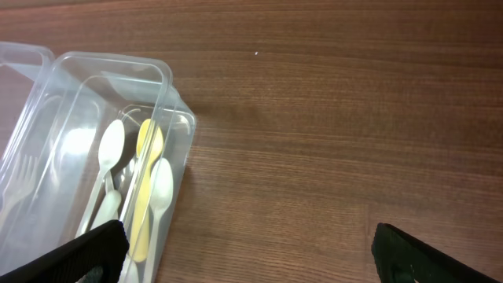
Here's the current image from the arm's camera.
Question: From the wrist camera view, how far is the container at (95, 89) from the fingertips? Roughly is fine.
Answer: roughly 28 cm

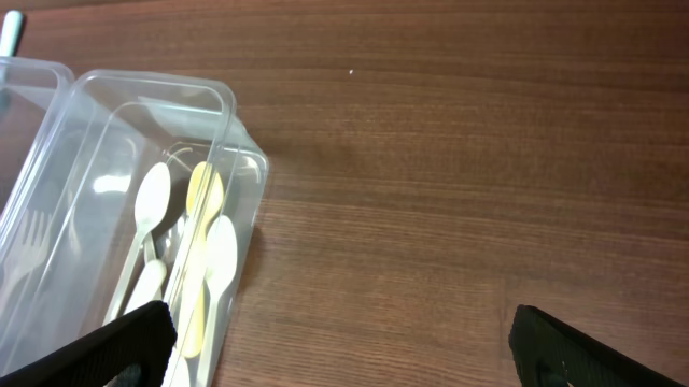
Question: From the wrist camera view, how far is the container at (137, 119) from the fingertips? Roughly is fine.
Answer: roughly 28 cm

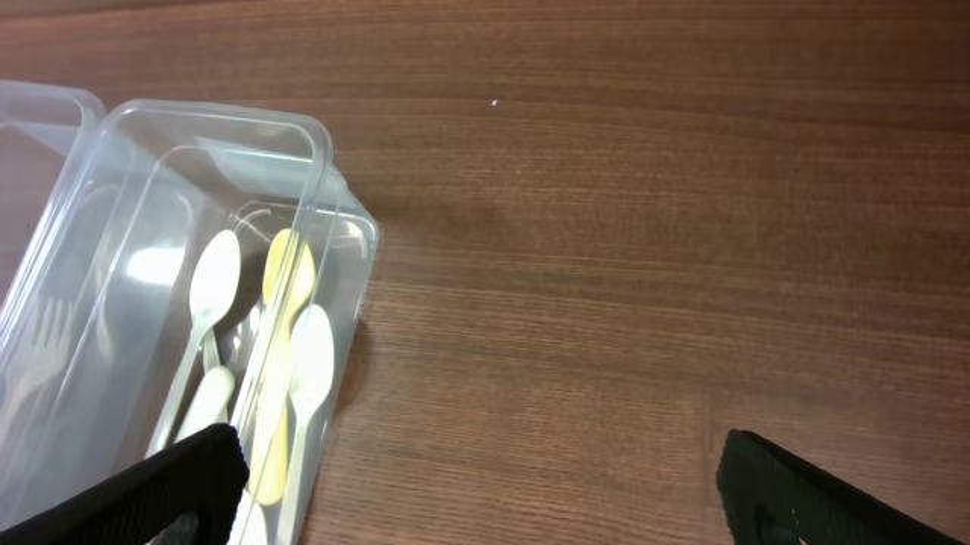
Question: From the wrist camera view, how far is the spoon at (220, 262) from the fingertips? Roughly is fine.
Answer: roughly 27 cm

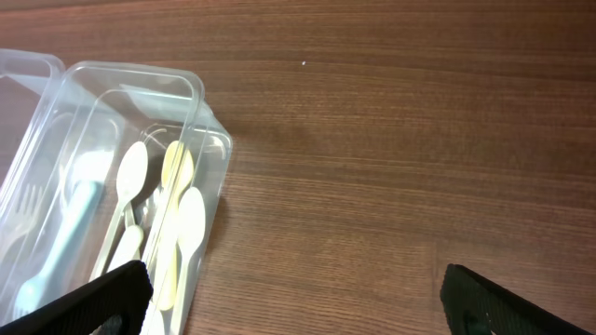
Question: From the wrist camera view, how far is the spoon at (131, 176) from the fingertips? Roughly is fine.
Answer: roughly 27 cm

